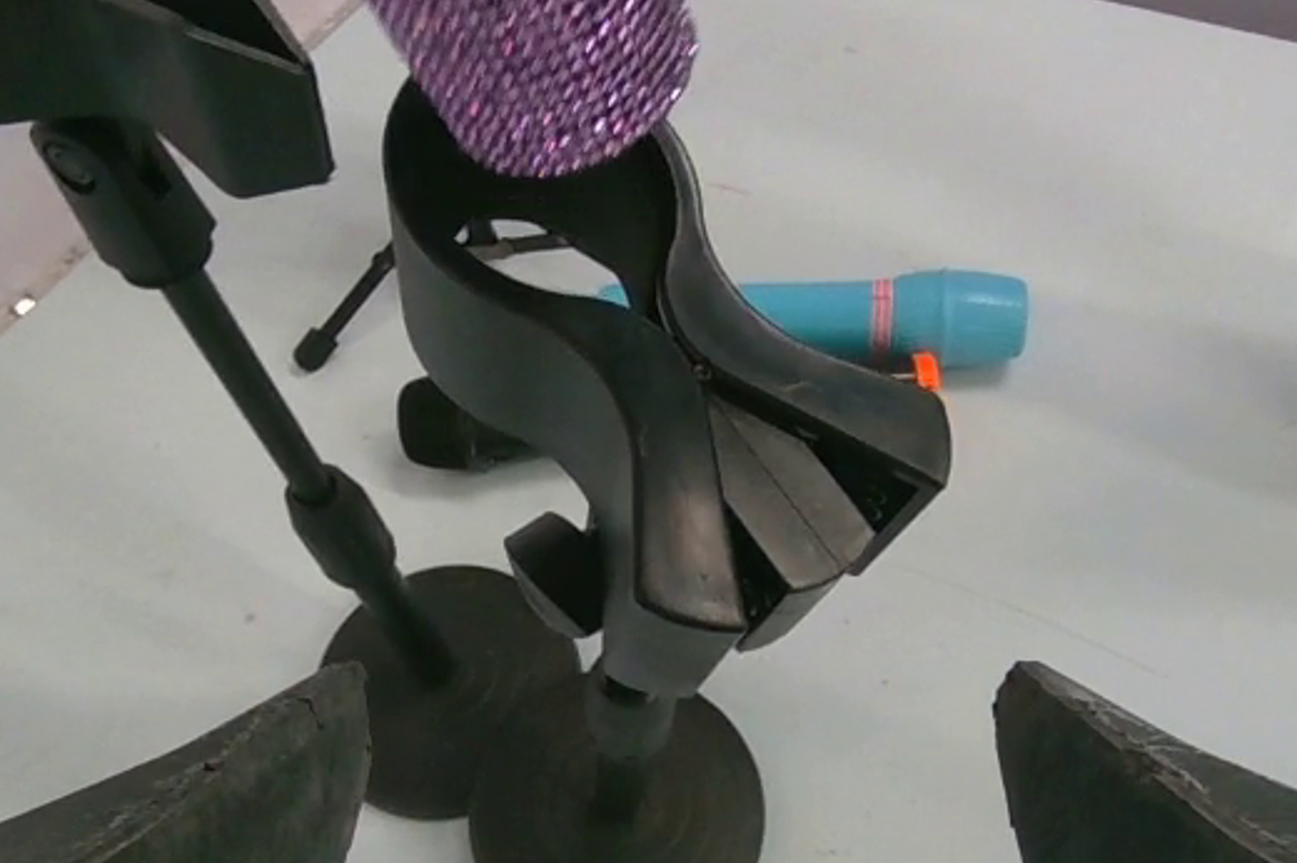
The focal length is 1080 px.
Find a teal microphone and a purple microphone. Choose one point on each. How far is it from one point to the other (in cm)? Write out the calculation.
Teal microphone: at (951, 313), depth: about 48.4 cm
Purple microphone: at (547, 43), depth: about 13.0 cm
Difference across the image: about 14.3 cm
Depth difference = 48.4 - 13.0 = 35.4 cm
Straight-line distance = sqrt(difference across the image^2 + depth difference^2) = sqrt(14.3^2 + 35.4^2) = 38.2 cm
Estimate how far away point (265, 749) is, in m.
0.115
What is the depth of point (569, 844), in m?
0.398
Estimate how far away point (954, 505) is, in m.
0.476
